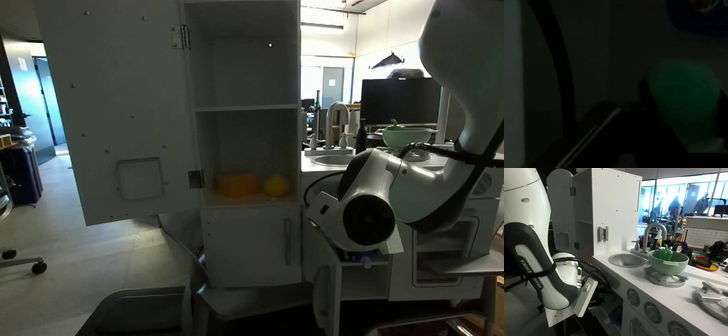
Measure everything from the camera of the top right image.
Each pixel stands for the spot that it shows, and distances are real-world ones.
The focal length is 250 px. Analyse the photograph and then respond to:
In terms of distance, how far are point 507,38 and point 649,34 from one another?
0.738 feet

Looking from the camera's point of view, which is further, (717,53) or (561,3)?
(561,3)

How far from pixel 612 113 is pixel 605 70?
0.253m

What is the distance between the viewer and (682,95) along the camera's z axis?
13.3 centimetres

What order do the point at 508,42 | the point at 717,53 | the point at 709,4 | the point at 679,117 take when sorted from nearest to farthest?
the point at 508,42 → the point at 679,117 → the point at 709,4 → the point at 717,53

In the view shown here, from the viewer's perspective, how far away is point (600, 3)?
33.9 cm

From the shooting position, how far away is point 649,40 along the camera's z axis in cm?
28.7

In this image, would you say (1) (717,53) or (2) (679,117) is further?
(1) (717,53)

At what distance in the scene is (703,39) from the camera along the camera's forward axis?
0.221 metres

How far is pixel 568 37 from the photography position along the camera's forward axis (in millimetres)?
333

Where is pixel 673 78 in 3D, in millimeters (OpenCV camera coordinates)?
(33, -3, 137)

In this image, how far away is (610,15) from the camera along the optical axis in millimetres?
350

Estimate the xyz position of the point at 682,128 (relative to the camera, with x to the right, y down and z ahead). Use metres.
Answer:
(0.037, 0.025, 0.134)

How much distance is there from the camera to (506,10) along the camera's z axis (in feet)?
0.246

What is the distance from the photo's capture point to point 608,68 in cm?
37.2

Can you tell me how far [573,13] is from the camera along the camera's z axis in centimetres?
32.5

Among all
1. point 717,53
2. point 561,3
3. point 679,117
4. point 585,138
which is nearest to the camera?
point 585,138

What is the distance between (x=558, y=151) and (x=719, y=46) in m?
0.166

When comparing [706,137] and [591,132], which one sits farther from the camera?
[706,137]

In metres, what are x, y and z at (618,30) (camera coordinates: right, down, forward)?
(0.003, -0.075, 0.338)

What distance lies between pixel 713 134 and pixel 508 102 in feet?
0.348

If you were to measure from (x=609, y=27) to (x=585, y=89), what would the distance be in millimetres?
97

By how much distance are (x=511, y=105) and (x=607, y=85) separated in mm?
299
